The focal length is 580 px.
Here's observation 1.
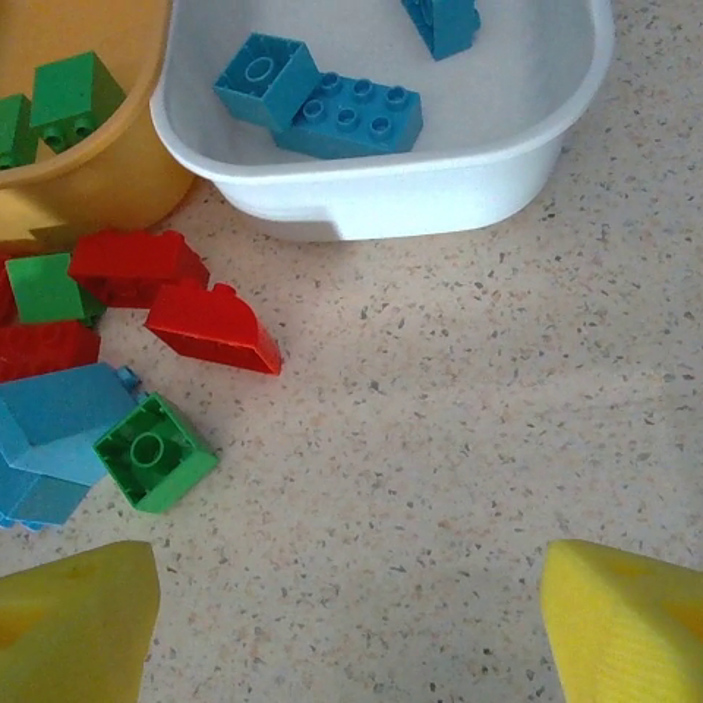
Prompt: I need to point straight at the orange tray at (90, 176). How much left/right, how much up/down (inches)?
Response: left by 3.9 inches, up by 1.5 inches

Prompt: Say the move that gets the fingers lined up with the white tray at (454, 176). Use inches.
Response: right by 1.4 inches, up by 1.7 inches

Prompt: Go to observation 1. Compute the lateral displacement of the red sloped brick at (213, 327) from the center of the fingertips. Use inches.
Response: left by 1.9 inches

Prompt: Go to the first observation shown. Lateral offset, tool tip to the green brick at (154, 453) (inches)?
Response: left by 2.9 inches

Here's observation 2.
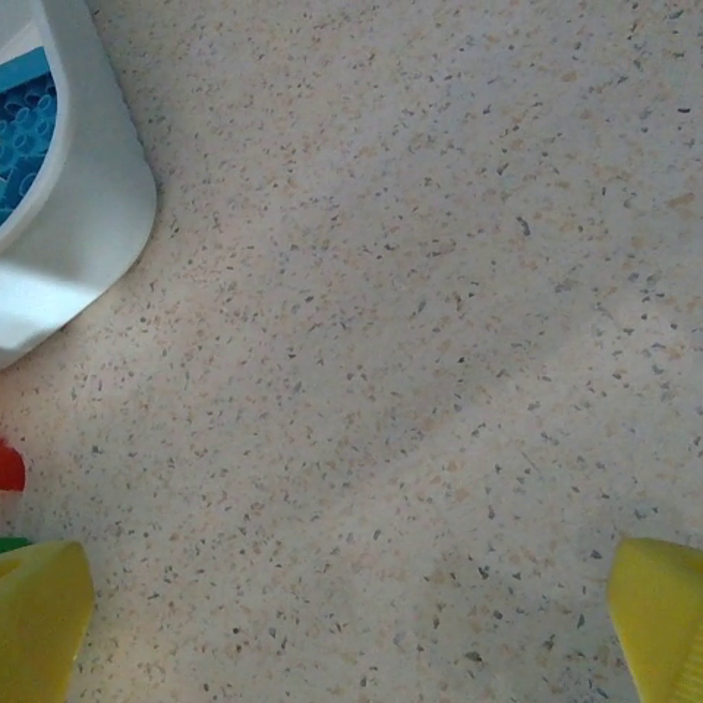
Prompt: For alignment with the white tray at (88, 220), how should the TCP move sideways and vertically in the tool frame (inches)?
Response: left by 3.9 inches, up by 0.8 inches

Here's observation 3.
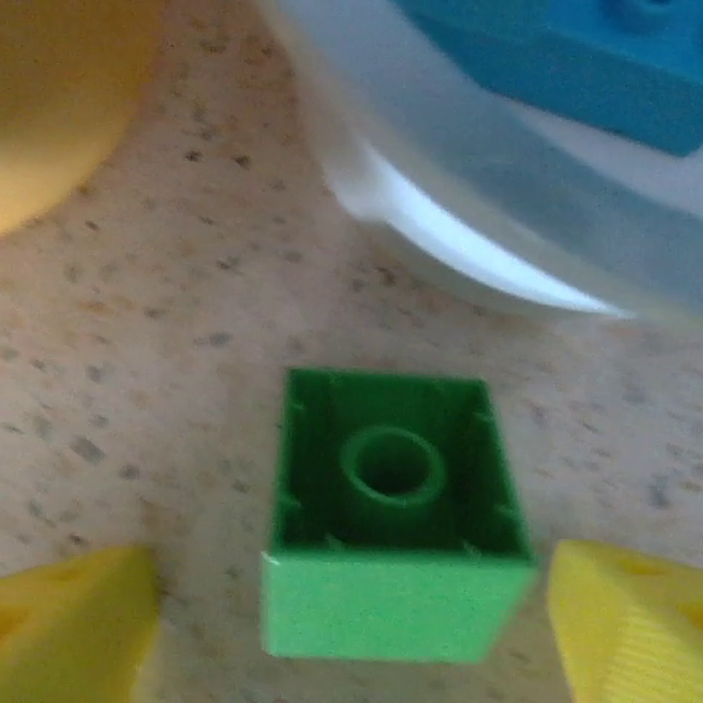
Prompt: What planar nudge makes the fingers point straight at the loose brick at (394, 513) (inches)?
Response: right by 0.2 inches, up by 0.8 inches

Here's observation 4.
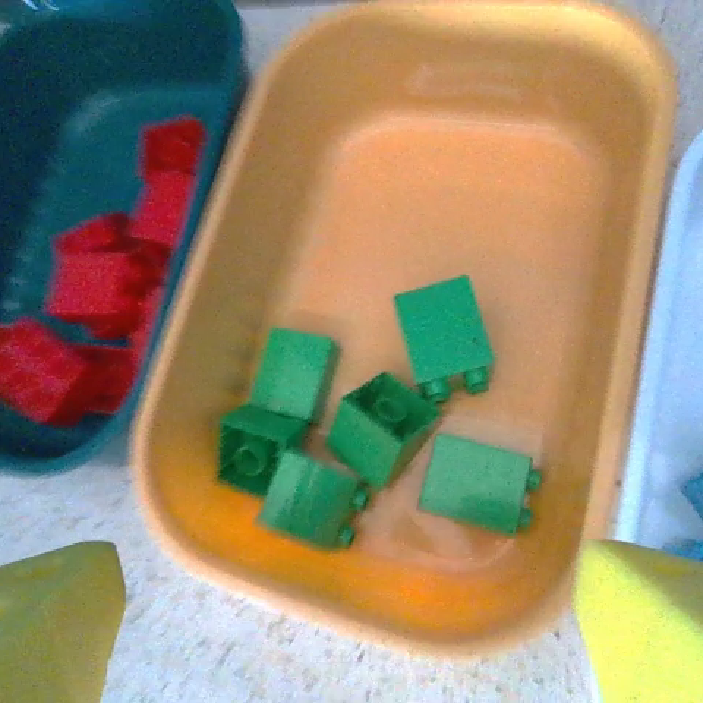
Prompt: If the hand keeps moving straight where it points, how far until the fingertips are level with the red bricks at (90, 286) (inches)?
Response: ~7.4 inches

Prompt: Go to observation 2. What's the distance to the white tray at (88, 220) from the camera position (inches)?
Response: ~8.8 inches

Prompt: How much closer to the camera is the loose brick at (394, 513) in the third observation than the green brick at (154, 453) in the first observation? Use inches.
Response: 5.7 inches

